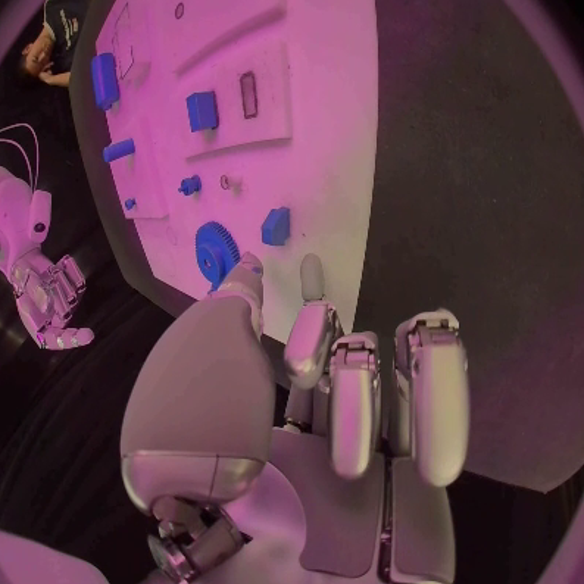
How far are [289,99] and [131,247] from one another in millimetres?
444

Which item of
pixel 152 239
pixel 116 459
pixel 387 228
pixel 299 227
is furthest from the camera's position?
pixel 116 459

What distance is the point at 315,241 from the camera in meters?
0.146

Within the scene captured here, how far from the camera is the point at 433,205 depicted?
3.80 inches

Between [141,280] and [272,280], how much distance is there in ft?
1.428

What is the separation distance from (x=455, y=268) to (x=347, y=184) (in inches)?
3.17

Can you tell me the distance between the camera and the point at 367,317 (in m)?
0.152

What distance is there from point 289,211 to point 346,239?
1.75 inches

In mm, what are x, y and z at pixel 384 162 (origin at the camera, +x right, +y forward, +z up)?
(53, 100, 60)

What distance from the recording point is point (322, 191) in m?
0.126

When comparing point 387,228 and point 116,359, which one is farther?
point 116,359

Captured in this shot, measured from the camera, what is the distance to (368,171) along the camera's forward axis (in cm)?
10.6

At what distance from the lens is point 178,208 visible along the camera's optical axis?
0.207 metres

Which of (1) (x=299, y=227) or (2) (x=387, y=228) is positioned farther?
(1) (x=299, y=227)

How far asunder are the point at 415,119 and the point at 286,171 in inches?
3.37

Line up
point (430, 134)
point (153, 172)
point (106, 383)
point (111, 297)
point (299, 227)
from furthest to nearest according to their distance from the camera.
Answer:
point (111, 297)
point (106, 383)
point (153, 172)
point (299, 227)
point (430, 134)

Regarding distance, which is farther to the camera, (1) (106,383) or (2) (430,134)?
(1) (106,383)

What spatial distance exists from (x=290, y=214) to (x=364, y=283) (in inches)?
2.64

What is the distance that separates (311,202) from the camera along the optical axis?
133mm

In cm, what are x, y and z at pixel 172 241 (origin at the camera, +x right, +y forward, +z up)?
(-16.6, 24.8, 6.0)

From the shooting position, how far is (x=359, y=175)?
0.361 feet

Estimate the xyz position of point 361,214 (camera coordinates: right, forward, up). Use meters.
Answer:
(0.044, 0.120, 0.040)

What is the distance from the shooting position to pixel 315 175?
0.123 meters
